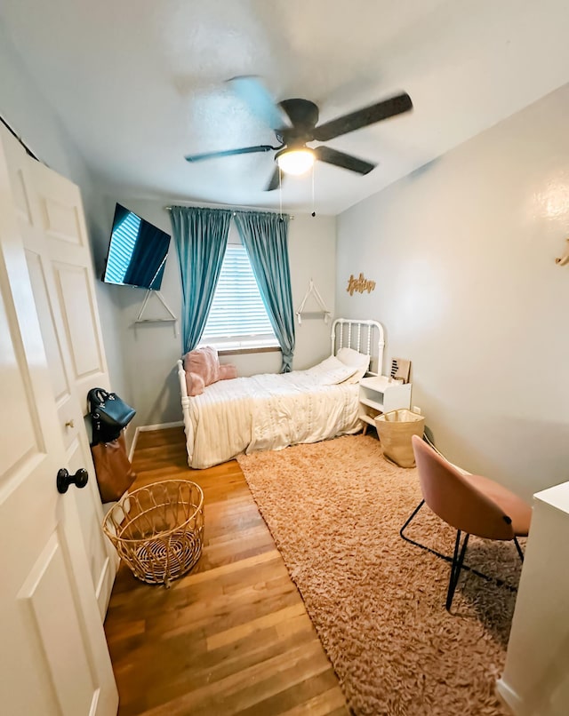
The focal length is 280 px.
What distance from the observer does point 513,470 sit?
6.34 feet

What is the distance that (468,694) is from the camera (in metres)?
1.05

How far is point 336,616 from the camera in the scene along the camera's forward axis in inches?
52.0

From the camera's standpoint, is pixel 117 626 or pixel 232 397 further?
pixel 232 397

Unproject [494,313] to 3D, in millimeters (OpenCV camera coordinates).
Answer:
(1466, -313, 1972)

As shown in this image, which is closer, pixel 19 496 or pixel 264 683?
pixel 19 496

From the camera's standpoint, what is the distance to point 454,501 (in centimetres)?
125

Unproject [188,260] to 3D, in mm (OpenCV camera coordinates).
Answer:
(-1106, -1116, 3242)

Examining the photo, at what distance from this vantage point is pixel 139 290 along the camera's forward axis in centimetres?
316

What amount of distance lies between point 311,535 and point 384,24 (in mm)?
2579

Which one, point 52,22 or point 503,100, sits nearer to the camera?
point 52,22

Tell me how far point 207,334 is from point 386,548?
9.42 ft

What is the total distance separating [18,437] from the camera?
662mm

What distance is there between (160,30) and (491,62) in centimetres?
153

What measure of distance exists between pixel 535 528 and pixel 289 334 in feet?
10.1

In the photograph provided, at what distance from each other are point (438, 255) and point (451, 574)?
2.19m

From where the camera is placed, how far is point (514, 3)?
1.10 metres

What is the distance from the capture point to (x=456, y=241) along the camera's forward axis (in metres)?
2.18

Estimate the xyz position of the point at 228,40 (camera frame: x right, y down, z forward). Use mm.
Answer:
(-244, -1371, 1220)

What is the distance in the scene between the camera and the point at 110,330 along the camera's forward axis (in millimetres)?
2635

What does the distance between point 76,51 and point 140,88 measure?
28cm

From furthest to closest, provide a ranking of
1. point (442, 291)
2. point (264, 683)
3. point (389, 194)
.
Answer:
point (389, 194) → point (442, 291) → point (264, 683)

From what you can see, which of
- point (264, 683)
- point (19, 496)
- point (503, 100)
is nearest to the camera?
point (19, 496)
